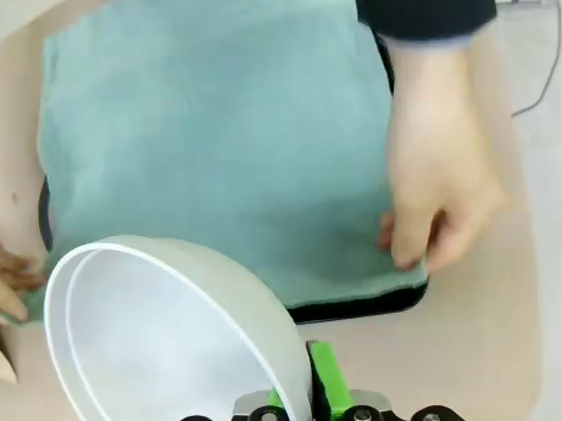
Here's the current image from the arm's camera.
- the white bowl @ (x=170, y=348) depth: 6.8 inches
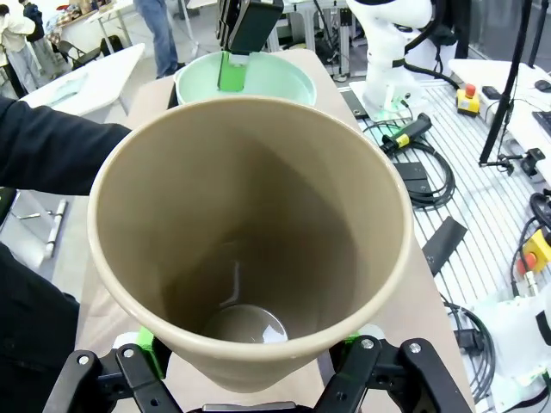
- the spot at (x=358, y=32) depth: 97.5 inches
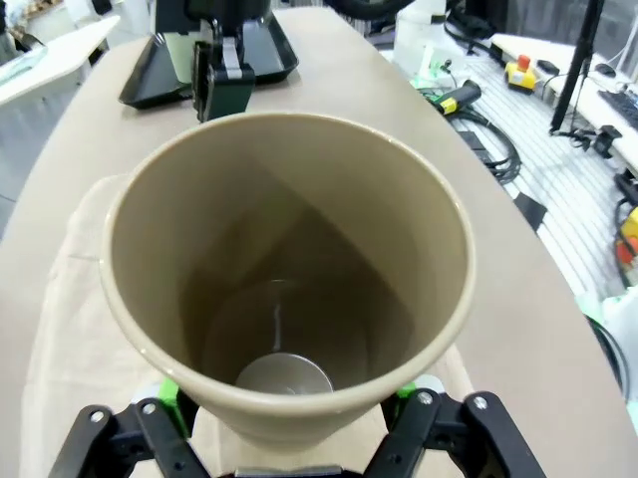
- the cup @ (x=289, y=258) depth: 6.4 inches
